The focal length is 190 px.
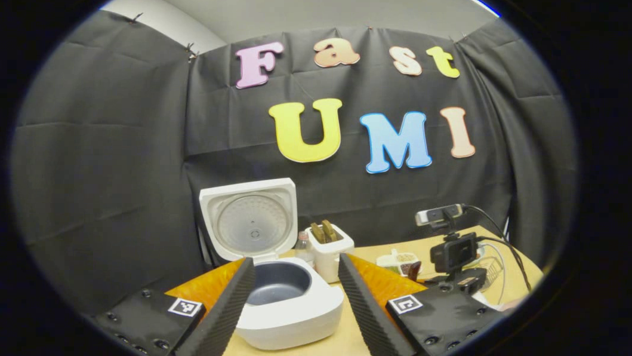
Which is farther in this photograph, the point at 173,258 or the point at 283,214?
the point at 173,258

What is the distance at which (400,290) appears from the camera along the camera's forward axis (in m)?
0.084

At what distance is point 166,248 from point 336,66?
4.392 feet

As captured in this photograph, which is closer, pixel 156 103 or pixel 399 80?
pixel 156 103

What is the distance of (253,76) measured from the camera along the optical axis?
2.811 feet

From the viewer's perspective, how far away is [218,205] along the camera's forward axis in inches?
16.01

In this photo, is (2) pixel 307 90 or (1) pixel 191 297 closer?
(1) pixel 191 297

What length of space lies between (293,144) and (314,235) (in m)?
0.473

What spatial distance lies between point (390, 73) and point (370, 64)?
11.6 cm

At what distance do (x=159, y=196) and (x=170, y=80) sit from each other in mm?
731

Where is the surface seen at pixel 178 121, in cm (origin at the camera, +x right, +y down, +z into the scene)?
(-73.2, -34.5, 78.9)

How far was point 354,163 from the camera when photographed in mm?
866

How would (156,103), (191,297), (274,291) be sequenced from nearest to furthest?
(191,297) < (274,291) < (156,103)

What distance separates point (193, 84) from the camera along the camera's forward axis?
2.741ft

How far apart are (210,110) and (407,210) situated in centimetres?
117.8

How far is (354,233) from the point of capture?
885 millimetres

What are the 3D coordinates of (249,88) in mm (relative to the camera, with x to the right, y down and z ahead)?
(-341, -536, 857)

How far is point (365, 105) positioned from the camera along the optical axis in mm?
846

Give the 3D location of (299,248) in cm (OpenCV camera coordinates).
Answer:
(-5.0, 26.4, 59.1)

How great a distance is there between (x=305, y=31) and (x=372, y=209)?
120.3 cm

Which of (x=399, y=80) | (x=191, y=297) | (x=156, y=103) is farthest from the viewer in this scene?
(x=399, y=80)

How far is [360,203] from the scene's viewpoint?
0.872 meters

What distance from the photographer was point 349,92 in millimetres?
852
